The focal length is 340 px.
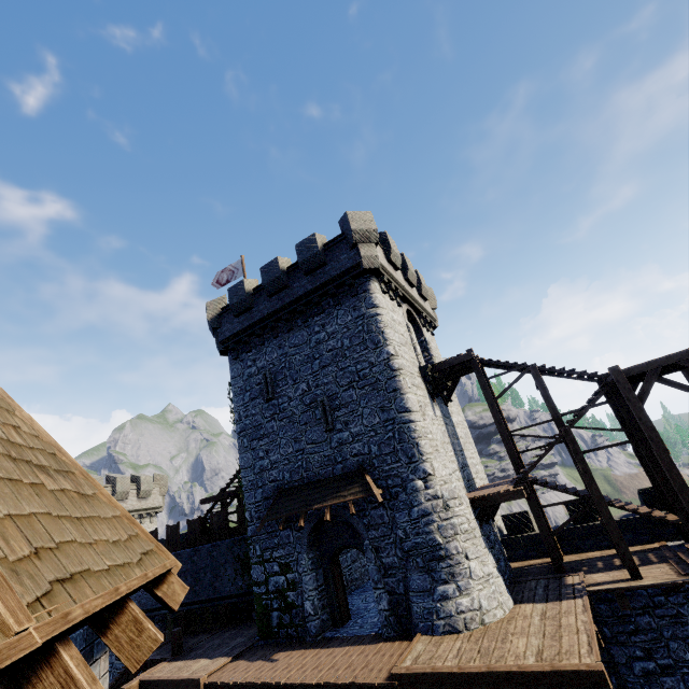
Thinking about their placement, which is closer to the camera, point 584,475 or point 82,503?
point 82,503

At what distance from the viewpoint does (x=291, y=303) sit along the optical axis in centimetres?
1791

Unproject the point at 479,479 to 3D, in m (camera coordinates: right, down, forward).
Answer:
(7.27, 7.27, 18.55)

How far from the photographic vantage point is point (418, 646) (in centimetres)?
1053

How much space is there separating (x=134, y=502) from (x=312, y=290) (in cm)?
2694

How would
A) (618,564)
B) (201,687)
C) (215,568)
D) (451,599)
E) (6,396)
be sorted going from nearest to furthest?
(6,396) → (451,599) → (201,687) → (618,564) → (215,568)

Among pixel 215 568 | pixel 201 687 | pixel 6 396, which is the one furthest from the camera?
pixel 215 568

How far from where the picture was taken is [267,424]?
17.4 meters

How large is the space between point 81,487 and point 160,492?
35110mm

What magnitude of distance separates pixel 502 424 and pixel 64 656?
16.7 m

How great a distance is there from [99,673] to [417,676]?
29.2 feet

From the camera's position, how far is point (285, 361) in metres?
17.8

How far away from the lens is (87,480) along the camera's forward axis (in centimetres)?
426

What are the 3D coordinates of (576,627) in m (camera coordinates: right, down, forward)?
(6.32, 7.70, 9.38)

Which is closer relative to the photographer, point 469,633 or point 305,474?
point 469,633

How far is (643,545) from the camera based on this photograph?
47.4ft

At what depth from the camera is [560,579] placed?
12867 mm

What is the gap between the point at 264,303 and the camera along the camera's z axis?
62.1 ft

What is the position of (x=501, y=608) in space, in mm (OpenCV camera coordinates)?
(5090, 8589, 11195)

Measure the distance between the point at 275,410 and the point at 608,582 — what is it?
14.5 metres

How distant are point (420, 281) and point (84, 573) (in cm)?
2182

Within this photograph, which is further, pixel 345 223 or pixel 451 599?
pixel 345 223

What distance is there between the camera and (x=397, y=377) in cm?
1448
